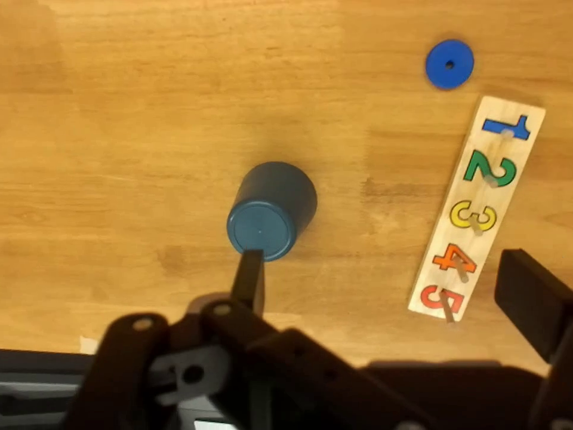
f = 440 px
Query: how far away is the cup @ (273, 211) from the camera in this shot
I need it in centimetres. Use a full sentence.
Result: Measured from the camera, the cup @ (273, 211) is 34.1 cm away.
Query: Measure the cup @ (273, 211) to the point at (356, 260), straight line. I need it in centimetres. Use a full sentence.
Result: Measured in 3D, the distance from the cup @ (273, 211) to the point at (356, 260) is 13.4 cm.
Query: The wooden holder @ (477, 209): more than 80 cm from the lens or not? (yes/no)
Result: No
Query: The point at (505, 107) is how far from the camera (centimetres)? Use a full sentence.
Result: The point at (505, 107) appears at a camera distance of 36.3 cm.
